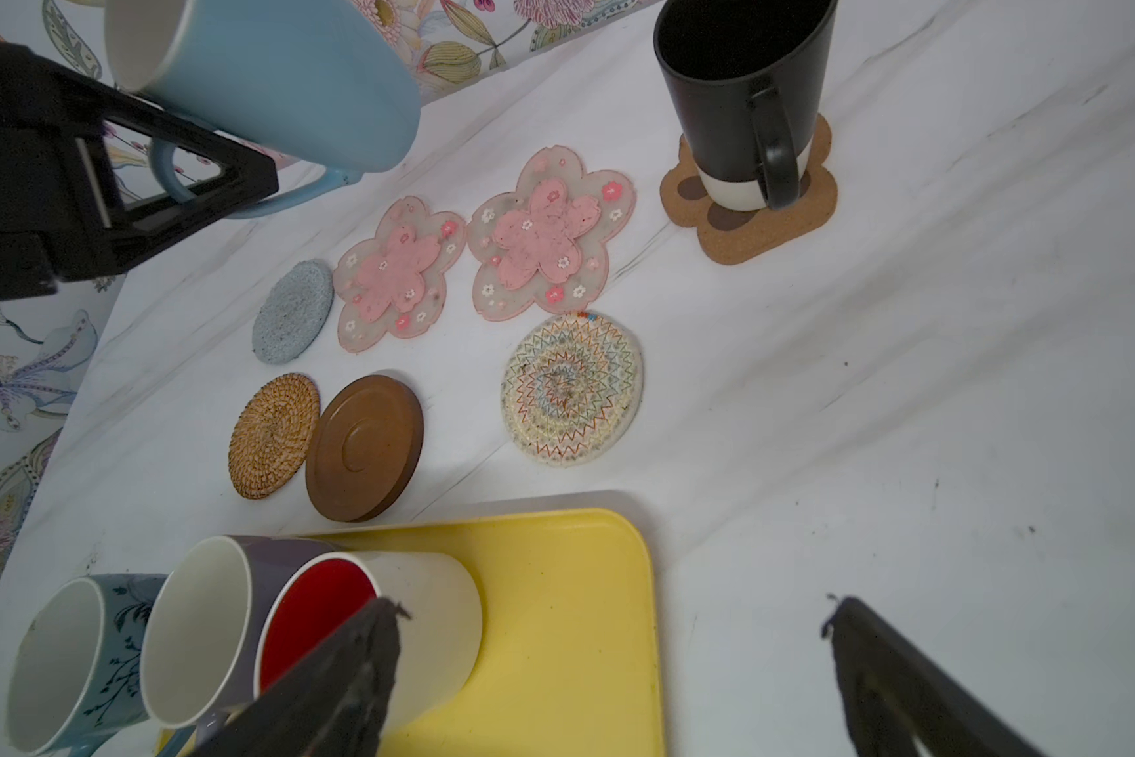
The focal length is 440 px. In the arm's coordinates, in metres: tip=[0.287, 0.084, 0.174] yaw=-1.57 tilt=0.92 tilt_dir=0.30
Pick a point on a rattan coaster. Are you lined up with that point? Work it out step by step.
Rattan coaster: pixel (278, 419)
Spot straight below the gripper: (713, 592)
Offset right in the picture ≈ -0.377 m
Offset up in the picture ≈ 0.130 m
Picture right, in the arm's axes = (cos(yaw), sin(yaw)) = (cos(-1.57), sin(-1.57)) = (0.001, -1.000)
Picture up, in the arm's axes = (-sin(yaw), cos(yaw)) = (1.000, 0.001)
Move = offset right × picture right + offset up × picture up = -0.377 × (0.001, -1.000) + 0.130 × (1.000, 0.001) = (0.130, 0.377) m
Target = tip + move = (0.287, 0.084) + (0.130, 0.377) = (0.417, 0.461) m
Length of the move = √(0.130² + 0.377²) = 0.399 m
Lined up (within 0.02 m)? 0.399 ≥ 0.02, so no
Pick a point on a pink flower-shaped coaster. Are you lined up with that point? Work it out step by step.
Pink flower-shaped coaster: pixel (540, 231)
Spot straight below the gripper: (713, 592)
Offset right in the picture ≈ -0.116 m
Offset up in the picture ≈ 0.253 m
Picture right, in the arm's axes = (cos(yaw), sin(yaw)) = (cos(-1.57), sin(-1.57)) = (0.001, -1.000)
Picture up, in the arm's axes = (-sin(yaw), cos(yaw)) = (1.000, 0.001)
Move = offset right × picture right + offset up × picture up = -0.116 × (0.001, -1.000) + 0.253 × (1.000, 0.001) = (0.253, 0.116) m
Target = tip + move = (0.287, 0.084) + (0.253, 0.116) = (0.540, 0.200) m
Length of the move = √(0.253² + 0.116²) = 0.278 m
Lined up (within 0.02 m)? 0.278 ≥ 0.02, so no
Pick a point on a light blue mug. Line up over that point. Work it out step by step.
Light blue mug: pixel (278, 72)
Spot straight below the gripper: (713, 592)
Offset right in the picture ≈ -0.137 m
Offset up in the picture ≈ 0.194 m
Picture right, in the arm's axes = (cos(yaw), sin(yaw)) = (cos(-1.57), sin(-1.57)) = (0.001, -1.000)
Picture up, in the arm's axes = (-sin(yaw), cos(yaw)) = (1.000, 0.001)
Move = offset right × picture right + offset up × picture up = -0.137 × (0.001, -1.000) + 0.194 × (1.000, 0.001) = (0.194, 0.137) m
Target = tip + move = (0.287, 0.084) + (0.194, 0.137) = (0.481, 0.221) m
Length of the move = √(0.194² + 0.137²) = 0.237 m
Lined up before the move (within 0.02 m)? 0.237 ≥ 0.02, so no
